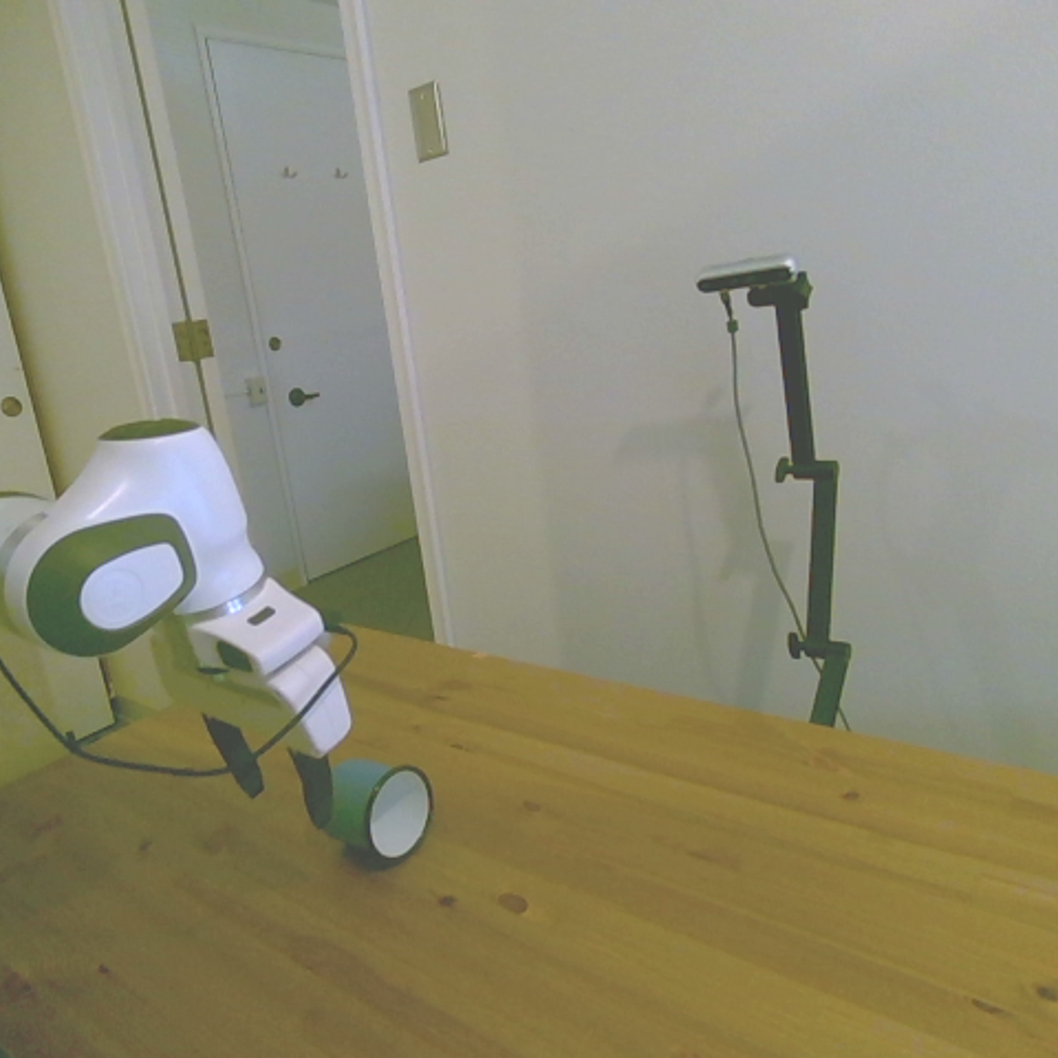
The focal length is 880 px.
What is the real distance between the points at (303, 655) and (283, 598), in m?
0.048
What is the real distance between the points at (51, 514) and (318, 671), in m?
0.208
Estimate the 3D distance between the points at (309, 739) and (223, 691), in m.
0.098
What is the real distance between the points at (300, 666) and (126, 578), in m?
0.140
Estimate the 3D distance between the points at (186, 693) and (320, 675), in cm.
16.5
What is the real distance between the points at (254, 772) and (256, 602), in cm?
20.5
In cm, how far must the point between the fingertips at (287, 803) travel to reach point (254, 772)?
4.4
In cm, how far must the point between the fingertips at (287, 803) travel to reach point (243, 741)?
6.5
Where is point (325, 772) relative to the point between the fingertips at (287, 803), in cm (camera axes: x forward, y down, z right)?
-4.7, -4.0, 4.0
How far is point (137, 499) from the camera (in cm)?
57.4
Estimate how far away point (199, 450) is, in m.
0.604
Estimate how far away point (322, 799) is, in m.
0.713
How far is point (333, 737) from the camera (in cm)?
64.6
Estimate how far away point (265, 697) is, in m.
0.658
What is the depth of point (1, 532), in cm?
57.5
